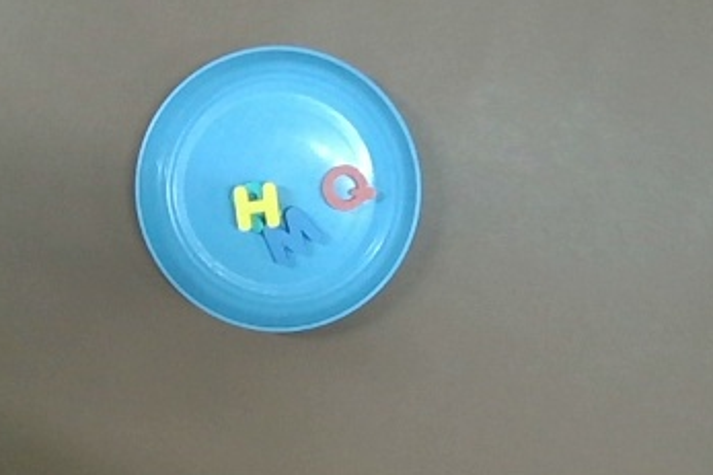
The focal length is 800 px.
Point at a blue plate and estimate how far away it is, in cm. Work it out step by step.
Pixel: (282, 116)
Endpoints: (136, 189), (420, 189)
Size in the image = 420 − 136 = 284 px
Real size ≈ 19.7 cm
Depth = focal length × real size / size in the image = 800 × 19.7 / 284 = 55.5 cm
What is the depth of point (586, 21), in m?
0.563
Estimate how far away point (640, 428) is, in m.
0.580
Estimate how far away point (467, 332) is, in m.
0.579
